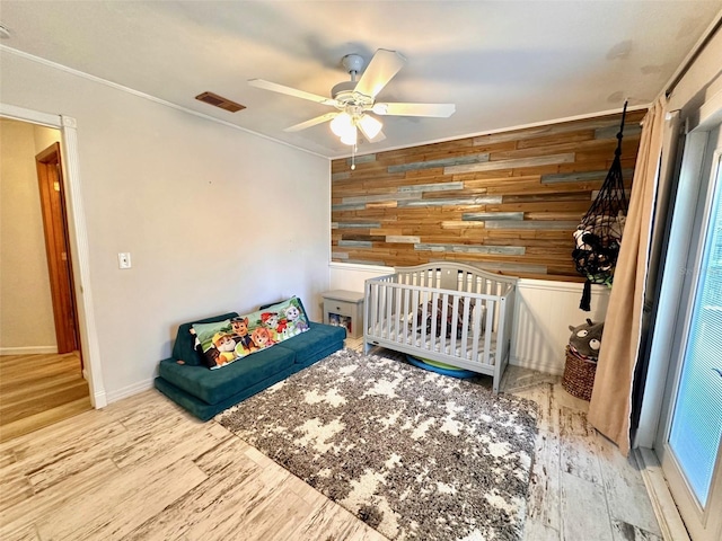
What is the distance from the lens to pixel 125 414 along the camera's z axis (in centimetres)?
223

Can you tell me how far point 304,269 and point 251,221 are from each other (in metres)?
1.03

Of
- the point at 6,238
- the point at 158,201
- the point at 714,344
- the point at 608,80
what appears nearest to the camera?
the point at 714,344

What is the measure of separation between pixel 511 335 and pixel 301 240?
9.00ft

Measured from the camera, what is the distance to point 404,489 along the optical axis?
160 centimetres

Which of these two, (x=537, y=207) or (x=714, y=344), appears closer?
(x=714, y=344)

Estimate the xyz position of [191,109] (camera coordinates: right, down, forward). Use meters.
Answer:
(-1.52, -1.44, 2.65)

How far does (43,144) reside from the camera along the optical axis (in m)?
2.97

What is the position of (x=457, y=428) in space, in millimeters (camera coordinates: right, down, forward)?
(681, 1119, 2088)

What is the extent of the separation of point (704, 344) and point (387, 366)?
7.18 ft

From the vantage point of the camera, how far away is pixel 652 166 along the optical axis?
68.1 inches

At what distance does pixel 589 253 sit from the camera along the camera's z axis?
2393mm

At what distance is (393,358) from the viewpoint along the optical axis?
3.21 metres

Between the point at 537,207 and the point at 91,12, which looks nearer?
the point at 91,12

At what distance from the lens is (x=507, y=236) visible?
3061 millimetres

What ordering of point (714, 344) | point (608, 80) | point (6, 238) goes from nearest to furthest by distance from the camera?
point (714, 344) < point (608, 80) < point (6, 238)

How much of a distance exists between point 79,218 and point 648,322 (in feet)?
13.3

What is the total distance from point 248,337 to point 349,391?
1.06 m

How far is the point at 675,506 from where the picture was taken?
1.50m

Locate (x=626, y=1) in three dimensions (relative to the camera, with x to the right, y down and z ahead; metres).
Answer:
(1.19, -1.20, 1.32)

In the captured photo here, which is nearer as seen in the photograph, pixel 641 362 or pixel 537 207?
pixel 641 362

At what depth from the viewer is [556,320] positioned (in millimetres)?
2871

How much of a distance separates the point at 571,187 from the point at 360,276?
2587 millimetres
